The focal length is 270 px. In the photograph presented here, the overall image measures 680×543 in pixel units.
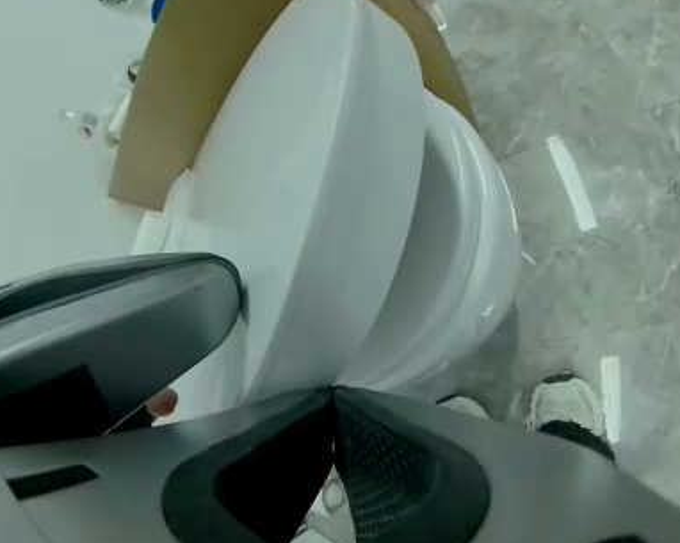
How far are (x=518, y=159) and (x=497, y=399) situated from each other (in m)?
0.515

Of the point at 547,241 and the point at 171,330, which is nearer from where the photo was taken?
the point at 171,330

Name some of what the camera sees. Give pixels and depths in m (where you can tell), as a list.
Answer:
- lid [319,148]
- shoe [566,405]: 0.365 m
- bowl [472,221]

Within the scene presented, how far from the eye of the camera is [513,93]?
0.522 meters

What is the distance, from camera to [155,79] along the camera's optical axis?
1.030 ft

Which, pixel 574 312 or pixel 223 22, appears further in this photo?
pixel 574 312

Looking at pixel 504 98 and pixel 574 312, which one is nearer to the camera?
pixel 574 312

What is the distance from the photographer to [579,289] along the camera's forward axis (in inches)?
16.00

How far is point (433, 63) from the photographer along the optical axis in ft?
1.208

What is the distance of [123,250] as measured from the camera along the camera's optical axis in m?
0.662

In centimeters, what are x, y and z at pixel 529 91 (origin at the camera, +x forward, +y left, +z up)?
(49.4, -46.0, 42.8)

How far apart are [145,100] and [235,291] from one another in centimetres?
49.0

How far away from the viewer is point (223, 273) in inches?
3.13

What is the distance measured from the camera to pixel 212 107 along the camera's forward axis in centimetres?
38.2

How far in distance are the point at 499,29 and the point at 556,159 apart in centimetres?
47.4

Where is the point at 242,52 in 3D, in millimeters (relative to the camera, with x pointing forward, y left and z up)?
(293, 133, 300)

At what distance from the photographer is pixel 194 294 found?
0.069m

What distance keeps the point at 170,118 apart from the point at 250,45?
0.719ft
